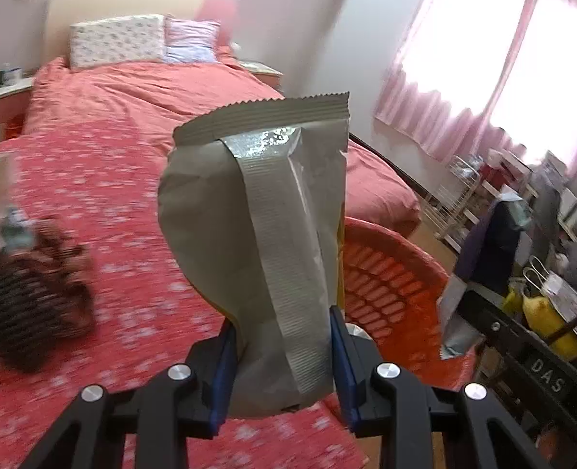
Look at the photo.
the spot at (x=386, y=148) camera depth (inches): 100.8
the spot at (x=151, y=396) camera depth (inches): 2.4
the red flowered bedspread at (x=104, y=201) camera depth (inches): 11.0
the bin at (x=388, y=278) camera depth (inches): 17.0
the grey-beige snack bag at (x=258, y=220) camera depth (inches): 3.3
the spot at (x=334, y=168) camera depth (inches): 3.9
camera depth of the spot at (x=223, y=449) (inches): 6.0
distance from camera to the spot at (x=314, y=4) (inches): 91.8
